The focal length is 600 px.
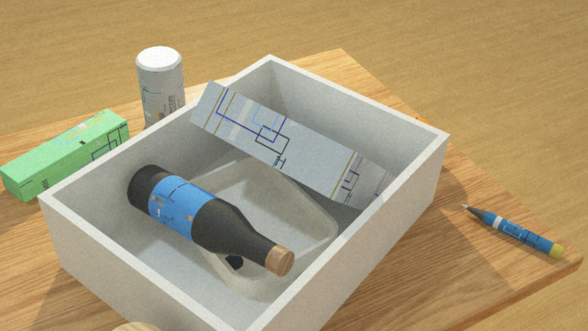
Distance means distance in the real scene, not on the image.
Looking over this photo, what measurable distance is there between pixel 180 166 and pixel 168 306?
0.28 meters

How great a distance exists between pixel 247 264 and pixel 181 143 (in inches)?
7.46

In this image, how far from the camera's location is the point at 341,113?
857 millimetres

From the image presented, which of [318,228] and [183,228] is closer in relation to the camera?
[183,228]

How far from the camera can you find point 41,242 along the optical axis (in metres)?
0.77

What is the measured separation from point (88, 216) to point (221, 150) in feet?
0.77

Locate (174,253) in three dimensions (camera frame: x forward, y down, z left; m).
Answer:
(0.756, 0.110, 0.150)

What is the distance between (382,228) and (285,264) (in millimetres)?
135

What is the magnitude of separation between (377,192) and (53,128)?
20.53 inches

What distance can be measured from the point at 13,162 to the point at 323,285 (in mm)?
476

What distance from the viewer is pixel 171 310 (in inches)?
22.93

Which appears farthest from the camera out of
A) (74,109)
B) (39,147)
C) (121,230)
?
(74,109)

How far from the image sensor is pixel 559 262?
772mm

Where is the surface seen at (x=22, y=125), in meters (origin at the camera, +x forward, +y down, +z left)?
(2.308, -0.154, 1.043)

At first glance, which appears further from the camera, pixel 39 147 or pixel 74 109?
pixel 74 109

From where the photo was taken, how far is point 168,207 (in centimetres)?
70.2

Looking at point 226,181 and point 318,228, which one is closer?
point 318,228

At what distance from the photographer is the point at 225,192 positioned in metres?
0.84

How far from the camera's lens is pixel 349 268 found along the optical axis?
67.1cm

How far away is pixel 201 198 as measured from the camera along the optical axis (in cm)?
69.3

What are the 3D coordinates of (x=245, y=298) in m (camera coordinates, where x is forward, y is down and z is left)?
(0.708, 0.157, 0.057)

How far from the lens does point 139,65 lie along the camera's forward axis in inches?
34.11

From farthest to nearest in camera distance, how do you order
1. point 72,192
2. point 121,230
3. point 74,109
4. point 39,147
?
1. point 74,109
2. point 39,147
3. point 121,230
4. point 72,192
